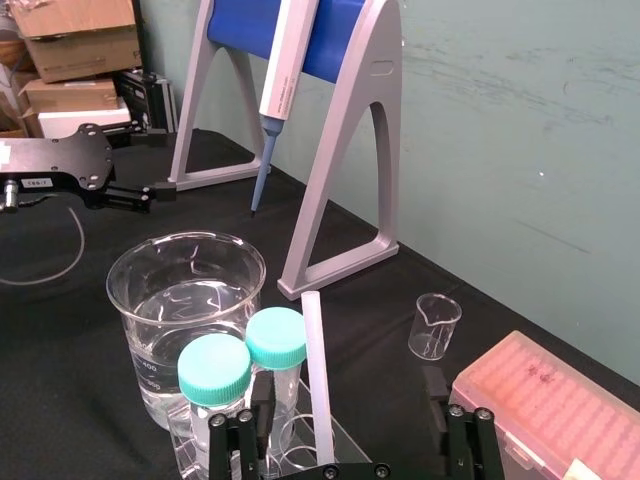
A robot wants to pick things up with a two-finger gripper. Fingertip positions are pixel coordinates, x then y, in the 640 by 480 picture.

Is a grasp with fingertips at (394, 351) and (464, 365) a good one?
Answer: No

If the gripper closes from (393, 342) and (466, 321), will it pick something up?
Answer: Yes

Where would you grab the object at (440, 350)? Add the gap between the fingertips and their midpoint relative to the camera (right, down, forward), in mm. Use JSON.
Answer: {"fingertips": [[399, 319], [463, 343]], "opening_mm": 60, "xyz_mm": [98, 78, 362]}

